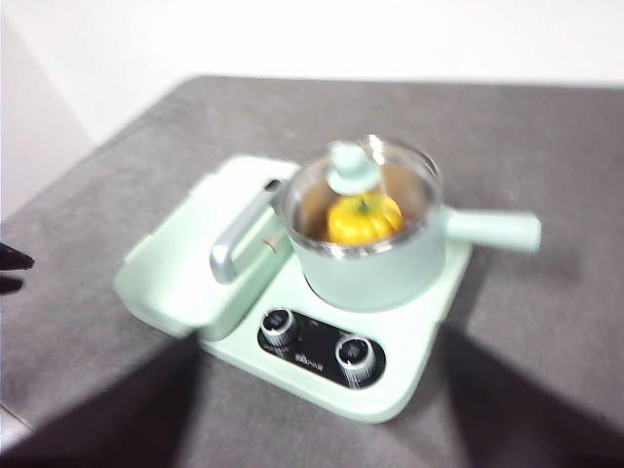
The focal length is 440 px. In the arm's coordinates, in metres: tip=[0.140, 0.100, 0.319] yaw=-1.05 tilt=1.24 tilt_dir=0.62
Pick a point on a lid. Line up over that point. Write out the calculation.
Lid: at (388, 175)
Spot straight below the gripper: below the image
Gap right in the image: about 0.028 m
Gap up in the image: about 0.317 m
Image right, in the arm's axes = (cos(yaw), sin(yaw)) = (cos(-1.05), sin(-1.05)) = (0.498, -0.867)
Image up, in the arm's axes = (-sin(yaw), cos(yaw)) = (0.867, 0.498)
Move = gap right * image right + gap up * image up = 0.028 * (0.498, -0.867) + 0.317 * (0.867, 0.498) = (0.289, 0.134) m
New position = tip + move = (0.140, 0.100) + (0.289, 0.134) = (0.429, 0.234) m
Length of the move = sqrt(0.289^2 + 0.134^2) = 0.319 m
Lined up to begin with (within 0.02 m)? 0.319 >= 0.02, so no
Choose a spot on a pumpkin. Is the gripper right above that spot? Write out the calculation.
Pumpkin: at (365, 218)
Spot straight below the gripper: below the image
Gap right in the image: about -0.005 m
Gap up in the image: about 0.282 m
Image right, in the arm's axes = (cos(yaw), sin(yaw)) = (cos(-1.05), sin(-1.05)) = (0.498, -0.867)
Image up, in the arm's axes = (-sin(yaw), cos(yaw)) = (0.867, 0.498)
Move = gap right * image right + gap up * image up = -0.005 * (0.498, -0.867) + 0.282 * (0.867, 0.498) = (0.242, 0.145) m
New position = tip + move = (0.140, 0.100) + (0.242, 0.145) = (0.382, 0.245) m
Length of the move = sqrt(0.242^2 + 0.145^2) = 0.282 m
Lined up (within 0.02 m)? 0.282 >= 0.02, so no
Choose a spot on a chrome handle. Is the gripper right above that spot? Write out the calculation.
Chrome handle: at (221, 262)
Spot straight below the gripper: below the image
Gap right in the image: about -0.153 m
Gap up in the image: about 0.242 m
Image right, in the arm's axes = (cos(yaw), sin(yaw)) = (cos(-1.05), sin(-1.05)) = (0.498, -0.867)
Image up, in the arm's axes = (-sin(yaw), cos(yaw)) = (0.867, 0.498)
Move = gap right * image right + gap up * image up = -0.153 * (0.498, -0.867) + 0.242 * (0.867, 0.498) = (0.134, 0.253) m
New position = tip + move = (0.140, 0.100) + (0.134, 0.253) = (0.274, 0.353) m
Length of the move = sqrt(0.134^2 + 0.253^2) = 0.286 m
Lined up (within 0.02 m)? 0.286 >= 0.02, so no
